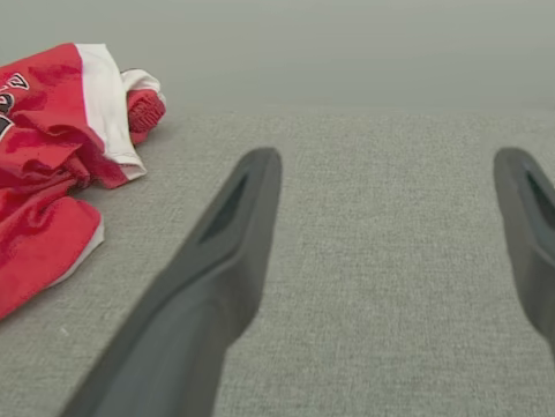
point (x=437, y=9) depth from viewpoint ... 66.3 cm
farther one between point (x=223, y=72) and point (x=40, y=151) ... point (x=223, y=72)
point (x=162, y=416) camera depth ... 6.9 cm
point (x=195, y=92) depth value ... 79.7 cm
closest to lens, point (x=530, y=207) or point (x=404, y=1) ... point (x=530, y=207)
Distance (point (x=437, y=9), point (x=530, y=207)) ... 65.0 cm
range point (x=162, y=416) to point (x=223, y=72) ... 73.4 cm
